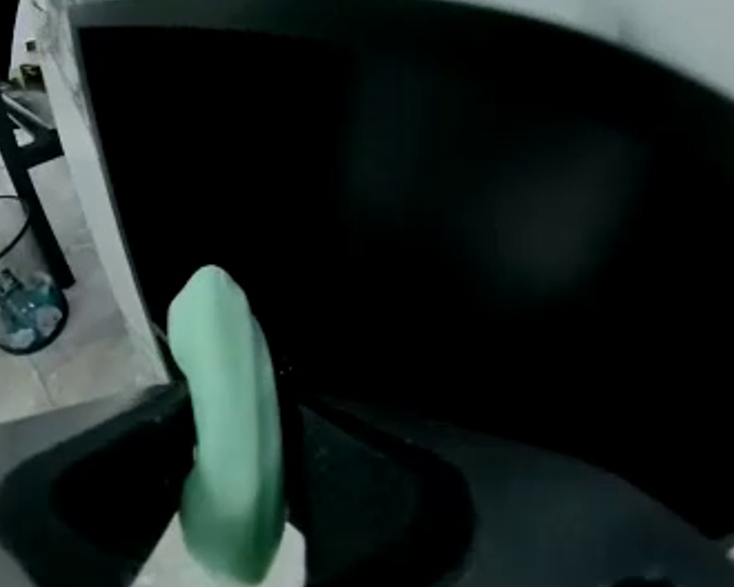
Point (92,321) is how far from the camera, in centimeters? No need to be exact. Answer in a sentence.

Measured from the camera, point (92,321) is 55cm away.

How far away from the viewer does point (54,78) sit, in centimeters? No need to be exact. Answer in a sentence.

The depth of point (54,78) is 11cm.

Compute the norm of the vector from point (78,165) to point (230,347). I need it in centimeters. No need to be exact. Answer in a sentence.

The segment joining point (78,165) and point (230,347) has a length of 19cm.

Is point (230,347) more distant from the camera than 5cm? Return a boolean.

true

